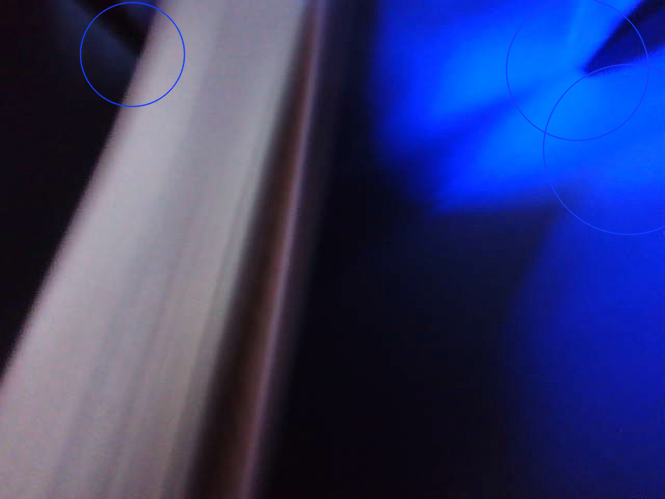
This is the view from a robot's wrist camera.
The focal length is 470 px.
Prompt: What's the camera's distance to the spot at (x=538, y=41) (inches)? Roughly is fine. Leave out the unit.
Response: 3

